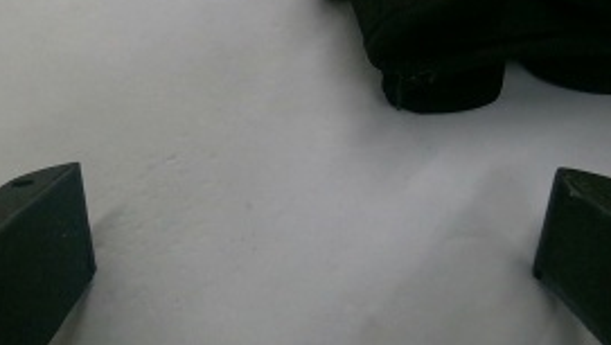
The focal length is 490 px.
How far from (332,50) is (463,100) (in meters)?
0.03

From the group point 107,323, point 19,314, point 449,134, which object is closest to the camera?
point 19,314

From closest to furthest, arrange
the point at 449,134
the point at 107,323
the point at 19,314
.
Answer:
the point at 19,314, the point at 107,323, the point at 449,134

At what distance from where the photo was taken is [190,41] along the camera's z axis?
4.79 inches

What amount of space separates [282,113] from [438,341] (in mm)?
59

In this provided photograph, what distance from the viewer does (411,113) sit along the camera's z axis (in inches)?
4.54

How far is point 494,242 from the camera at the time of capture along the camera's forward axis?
0.333 feet

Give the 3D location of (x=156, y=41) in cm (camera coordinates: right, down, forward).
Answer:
(-3.7, -3.2, 12.1)

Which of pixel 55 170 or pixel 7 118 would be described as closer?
pixel 55 170

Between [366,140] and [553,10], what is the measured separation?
1.80 inches

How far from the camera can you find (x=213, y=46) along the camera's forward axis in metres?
0.12

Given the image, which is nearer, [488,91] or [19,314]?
[19,314]

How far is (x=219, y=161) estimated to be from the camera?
0.11 m

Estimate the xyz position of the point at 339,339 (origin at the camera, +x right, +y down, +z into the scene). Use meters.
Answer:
(0.006, 0.031, 0.090)

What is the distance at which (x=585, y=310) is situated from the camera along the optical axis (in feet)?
0.26

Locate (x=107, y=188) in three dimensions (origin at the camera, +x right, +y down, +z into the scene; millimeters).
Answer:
(-42, 3, 102)

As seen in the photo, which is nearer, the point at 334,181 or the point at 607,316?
the point at 607,316

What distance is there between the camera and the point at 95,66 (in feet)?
0.38

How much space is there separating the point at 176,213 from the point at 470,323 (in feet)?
0.20

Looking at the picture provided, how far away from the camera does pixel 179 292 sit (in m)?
0.09

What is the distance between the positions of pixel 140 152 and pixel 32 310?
45mm

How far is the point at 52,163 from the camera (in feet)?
0.34

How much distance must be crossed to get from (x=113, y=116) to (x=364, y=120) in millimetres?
57
